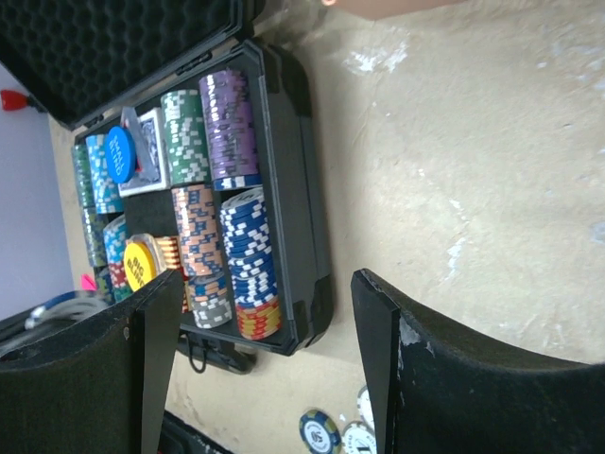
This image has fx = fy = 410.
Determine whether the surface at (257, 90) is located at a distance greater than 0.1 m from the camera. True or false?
True
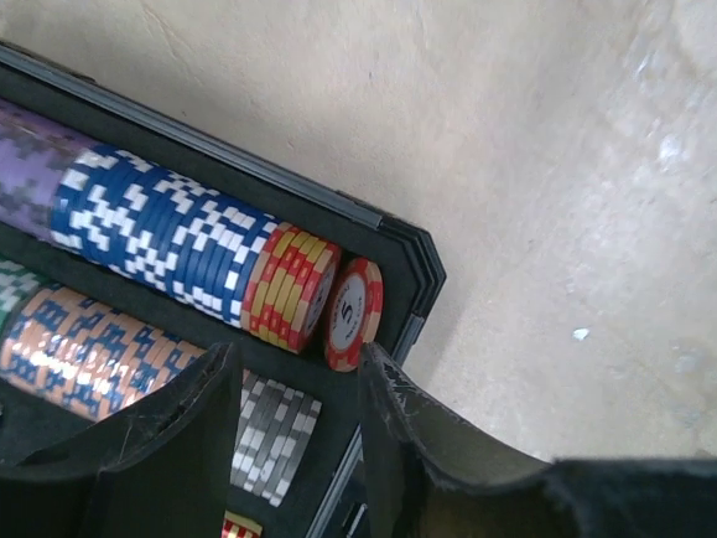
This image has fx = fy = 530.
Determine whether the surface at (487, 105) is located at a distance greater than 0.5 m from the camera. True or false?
False
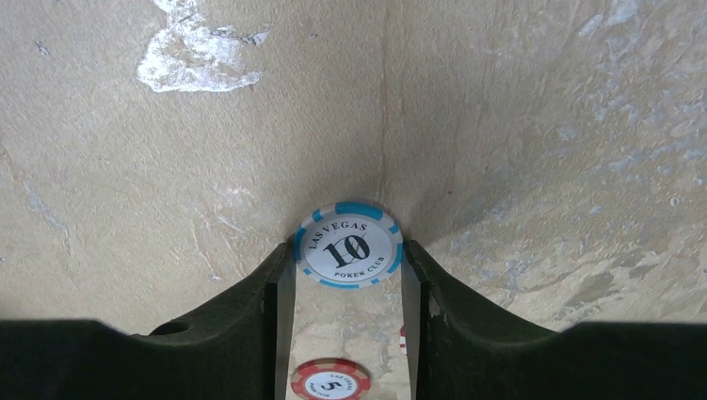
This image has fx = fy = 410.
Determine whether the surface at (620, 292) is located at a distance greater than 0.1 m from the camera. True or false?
True
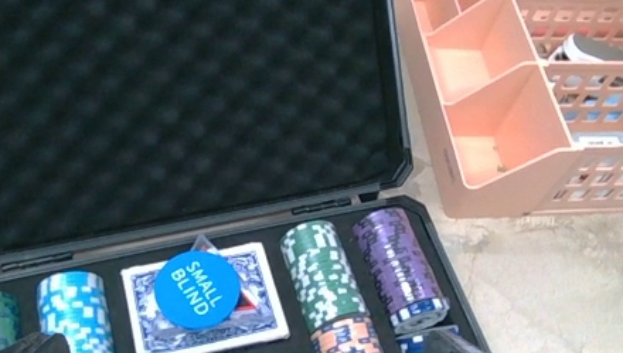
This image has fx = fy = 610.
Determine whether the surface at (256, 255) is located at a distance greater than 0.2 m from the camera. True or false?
True
